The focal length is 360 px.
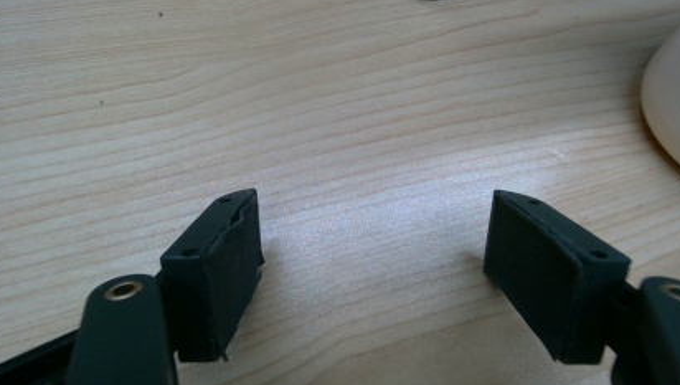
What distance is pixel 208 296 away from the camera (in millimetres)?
64

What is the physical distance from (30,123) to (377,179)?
5.14 inches

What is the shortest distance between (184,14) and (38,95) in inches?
2.72

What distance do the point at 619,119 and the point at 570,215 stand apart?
51 millimetres

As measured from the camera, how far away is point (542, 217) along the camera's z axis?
0.245 feet

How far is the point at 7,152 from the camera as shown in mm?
126

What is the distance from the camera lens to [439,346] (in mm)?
95

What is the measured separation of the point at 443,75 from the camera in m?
0.145

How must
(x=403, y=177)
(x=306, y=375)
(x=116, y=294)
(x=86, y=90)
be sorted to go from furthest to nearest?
(x=86, y=90) → (x=403, y=177) → (x=306, y=375) → (x=116, y=294)

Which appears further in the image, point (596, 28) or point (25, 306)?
point (596, 28)

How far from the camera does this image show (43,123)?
13.3 cm

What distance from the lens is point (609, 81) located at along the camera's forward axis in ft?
0.471

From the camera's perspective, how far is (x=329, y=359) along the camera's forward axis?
9.3cm

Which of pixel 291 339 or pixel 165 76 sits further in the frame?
pixel 165 76

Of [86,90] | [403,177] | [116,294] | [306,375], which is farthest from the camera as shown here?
[86,90]

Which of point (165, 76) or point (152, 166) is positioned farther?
point (165, 76)

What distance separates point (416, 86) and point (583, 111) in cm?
6.3

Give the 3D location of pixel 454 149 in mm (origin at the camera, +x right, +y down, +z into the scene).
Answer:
(41, -15, 127)

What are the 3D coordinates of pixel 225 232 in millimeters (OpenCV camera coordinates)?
(-23, 8, 72)

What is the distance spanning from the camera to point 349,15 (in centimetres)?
16.5

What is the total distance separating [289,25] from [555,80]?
115mm

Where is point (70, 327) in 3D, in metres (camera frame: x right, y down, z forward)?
(-0.074, 0.037, 0.096)

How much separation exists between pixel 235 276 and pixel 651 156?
14.4cm
